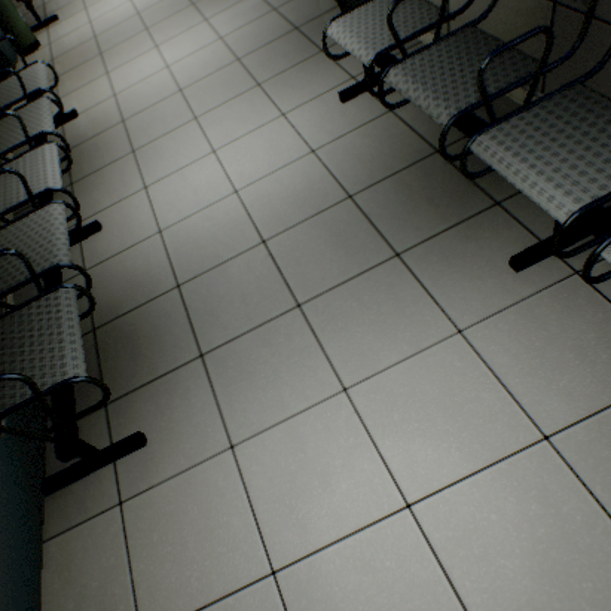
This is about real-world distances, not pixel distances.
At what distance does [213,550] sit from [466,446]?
952mm

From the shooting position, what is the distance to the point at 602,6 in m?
1.96

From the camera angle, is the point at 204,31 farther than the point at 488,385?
Yes

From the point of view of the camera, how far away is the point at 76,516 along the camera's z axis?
5.94 feet

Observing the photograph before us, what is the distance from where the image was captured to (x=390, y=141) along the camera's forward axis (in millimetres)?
2719

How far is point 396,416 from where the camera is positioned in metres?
1.73

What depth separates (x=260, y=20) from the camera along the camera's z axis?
4166mm

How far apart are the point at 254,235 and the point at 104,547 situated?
63.8 inches

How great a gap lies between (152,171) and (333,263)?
165 cm

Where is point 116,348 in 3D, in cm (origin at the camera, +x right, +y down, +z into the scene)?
(-94, 22, 233)

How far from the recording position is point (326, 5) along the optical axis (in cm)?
397

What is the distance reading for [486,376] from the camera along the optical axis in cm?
173

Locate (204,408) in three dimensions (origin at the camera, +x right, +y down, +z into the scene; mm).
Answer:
(-431, 442, 1971)

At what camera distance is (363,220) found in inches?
94.5

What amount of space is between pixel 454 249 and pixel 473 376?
0.64 metres

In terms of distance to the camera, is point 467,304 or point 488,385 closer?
point 488,385

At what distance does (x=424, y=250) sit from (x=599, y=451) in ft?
3.47

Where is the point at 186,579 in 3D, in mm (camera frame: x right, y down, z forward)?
(-415, 957, 1552)

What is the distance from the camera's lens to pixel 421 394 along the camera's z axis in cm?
176

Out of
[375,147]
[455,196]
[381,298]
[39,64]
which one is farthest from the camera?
[39,64]

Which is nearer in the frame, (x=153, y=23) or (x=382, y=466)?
(x=382, y=466)

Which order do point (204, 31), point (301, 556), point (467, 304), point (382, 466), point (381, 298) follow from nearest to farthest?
point (301, 556) → point (382, 466) → point (467, 304) → point (381, 298) → point (204, 31)

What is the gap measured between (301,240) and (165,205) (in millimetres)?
1014
